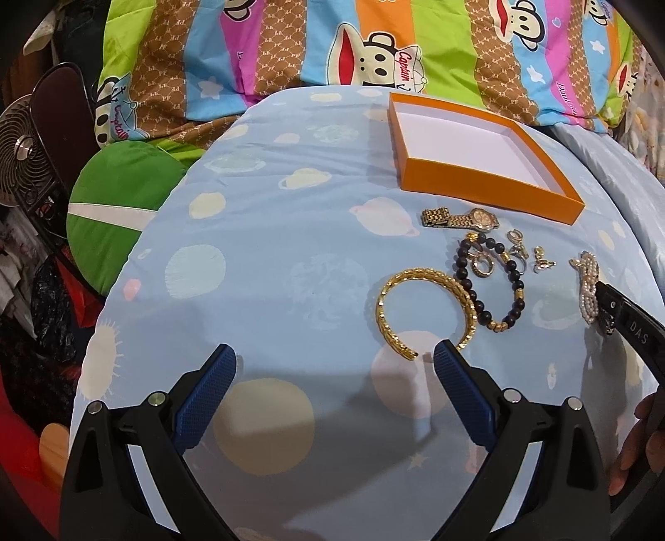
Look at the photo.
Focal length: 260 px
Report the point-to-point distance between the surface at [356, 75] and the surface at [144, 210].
About 48.0 cm
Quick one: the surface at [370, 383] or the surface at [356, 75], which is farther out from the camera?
The surface at [356, 75]
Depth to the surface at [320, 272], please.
About 15.6 cm
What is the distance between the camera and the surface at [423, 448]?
About 9.7 cm
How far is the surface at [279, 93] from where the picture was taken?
About 38.4 cm
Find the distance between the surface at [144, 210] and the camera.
About 33.8 cm
